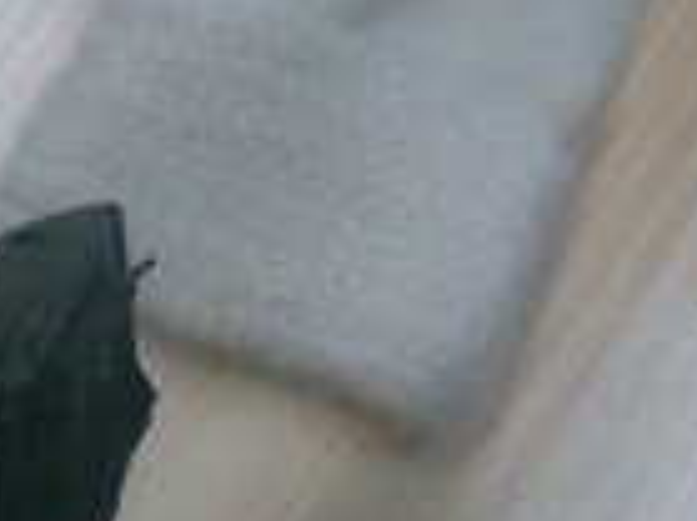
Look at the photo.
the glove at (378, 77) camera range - 0.164 m
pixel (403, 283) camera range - 0.156 m
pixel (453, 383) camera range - 0.163 m
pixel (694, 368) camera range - 0.171 m
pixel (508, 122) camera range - 0.167 m
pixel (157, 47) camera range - 0.160 m
